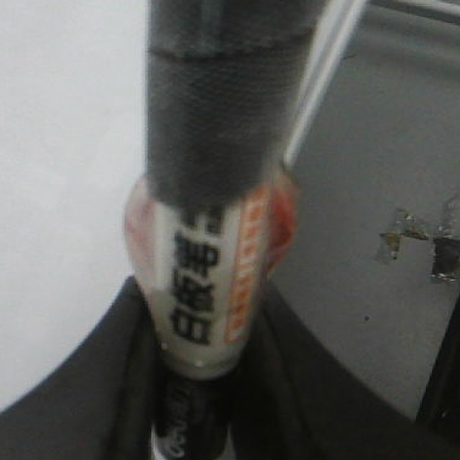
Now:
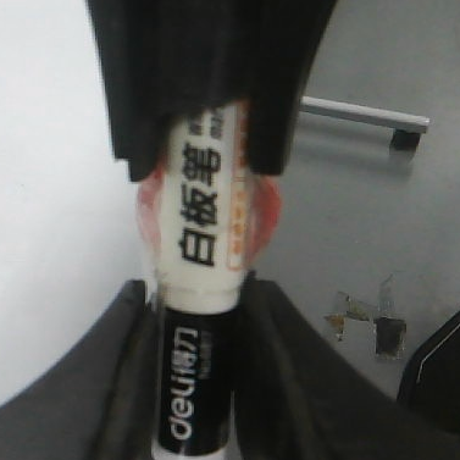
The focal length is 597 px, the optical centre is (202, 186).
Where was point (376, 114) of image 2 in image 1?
out of view
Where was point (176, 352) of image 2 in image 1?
moved
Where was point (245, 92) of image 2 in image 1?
moved
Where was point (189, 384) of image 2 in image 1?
moved
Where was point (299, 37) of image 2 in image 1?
moved
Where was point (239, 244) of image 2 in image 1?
moved
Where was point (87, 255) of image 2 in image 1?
hidden
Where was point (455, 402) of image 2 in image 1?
out of view
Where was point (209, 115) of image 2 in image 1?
moved
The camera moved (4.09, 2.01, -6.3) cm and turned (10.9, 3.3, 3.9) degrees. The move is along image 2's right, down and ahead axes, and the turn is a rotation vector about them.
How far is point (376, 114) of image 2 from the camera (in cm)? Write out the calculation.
Match in image 1: out of view, so can't triangulate
Depth ~ 125.5 cm
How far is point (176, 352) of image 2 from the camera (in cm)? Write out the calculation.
Match in image 1: it moved, so can't triangulate
Depth ~ 10.6 cm
